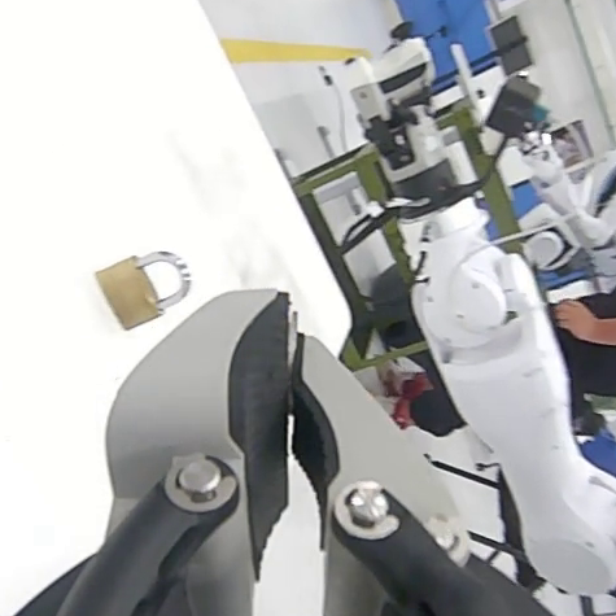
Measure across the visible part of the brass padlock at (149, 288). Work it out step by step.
Physical size ≈ 4.1 cm
Edges: (135, 257), (160, 314)
Size in the image = √((160 − 135)² + (314 − 257)²) = 62 px
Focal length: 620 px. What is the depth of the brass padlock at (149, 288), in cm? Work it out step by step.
Distance from the camera = focal length × physical size ÷ size in the image = 620 × 4.1 ÷ 62 = 41.0 cm
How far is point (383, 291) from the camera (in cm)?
246.6
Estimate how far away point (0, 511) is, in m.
0.30
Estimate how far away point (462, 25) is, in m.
4.97
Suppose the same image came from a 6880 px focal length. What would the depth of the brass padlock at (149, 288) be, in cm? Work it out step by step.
Distance from the camera = focal length × physical size ÷ size in the image = 6880 × 4.1 ÷ 62 = 455.0 cm
